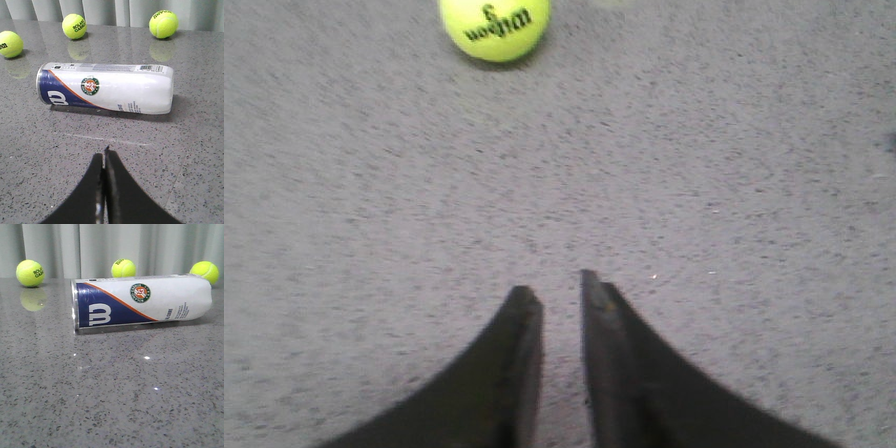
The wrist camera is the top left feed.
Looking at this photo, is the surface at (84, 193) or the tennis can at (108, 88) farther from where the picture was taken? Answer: The tennis can at (108, 88)
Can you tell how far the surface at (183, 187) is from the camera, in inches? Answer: 10.4 in
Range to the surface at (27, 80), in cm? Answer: 48.2 cm
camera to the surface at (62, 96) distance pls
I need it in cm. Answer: 36.3 cm
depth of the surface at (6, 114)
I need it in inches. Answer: 15.7 in
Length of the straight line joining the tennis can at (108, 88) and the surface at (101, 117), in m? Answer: 0.053 m
